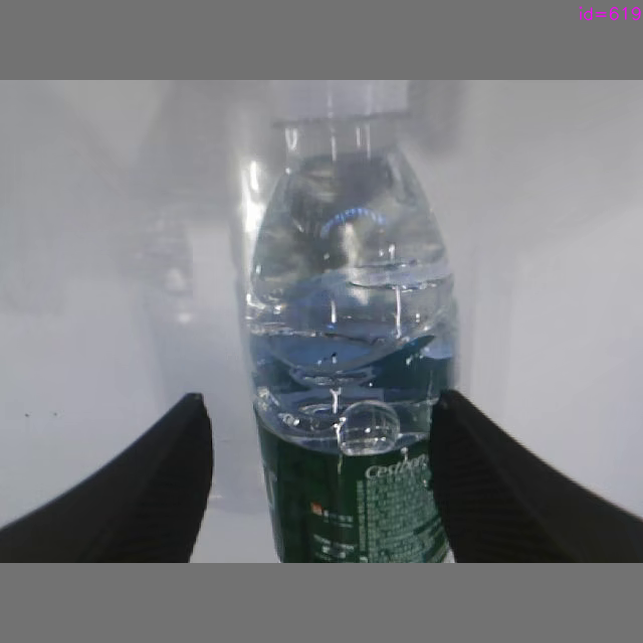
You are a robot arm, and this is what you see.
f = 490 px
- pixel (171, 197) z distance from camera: 15.0 cm
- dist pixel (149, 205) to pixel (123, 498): 9.9 cm
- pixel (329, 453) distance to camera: 12.6 cm
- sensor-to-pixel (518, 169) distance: 15.8 cm
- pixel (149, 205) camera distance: 15.0 cm
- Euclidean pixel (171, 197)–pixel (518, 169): 10.9 cm
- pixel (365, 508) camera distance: 13.2 cm
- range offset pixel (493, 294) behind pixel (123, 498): 10.2 cm
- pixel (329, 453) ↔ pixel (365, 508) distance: 2.0 cm
